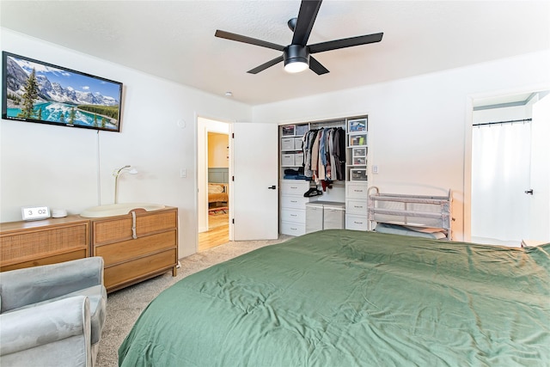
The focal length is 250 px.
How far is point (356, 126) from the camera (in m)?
3.717
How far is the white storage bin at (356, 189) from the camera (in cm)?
377.7
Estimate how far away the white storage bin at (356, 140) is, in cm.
371.1
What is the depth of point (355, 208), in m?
3.777
